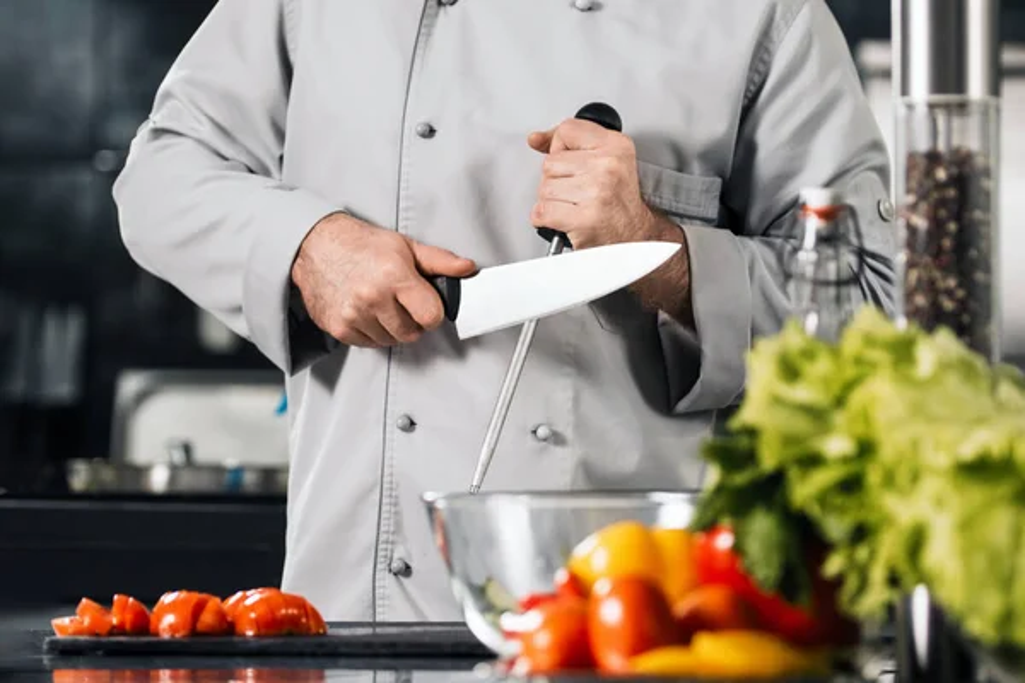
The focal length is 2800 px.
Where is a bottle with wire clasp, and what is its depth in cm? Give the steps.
Location: (825, 265)
Edge pixels: (825, 188), (825, 340)
Apparent size = 340 − 188 = 152 px
Physical size ≈ 11.0 cm
Distance = focal length × physical size ÷ apparent size = 2800 × 11.0 ÷ 152 = 202.6 cm
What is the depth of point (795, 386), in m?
1.82
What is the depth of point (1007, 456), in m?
1.72
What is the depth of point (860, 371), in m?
1.82
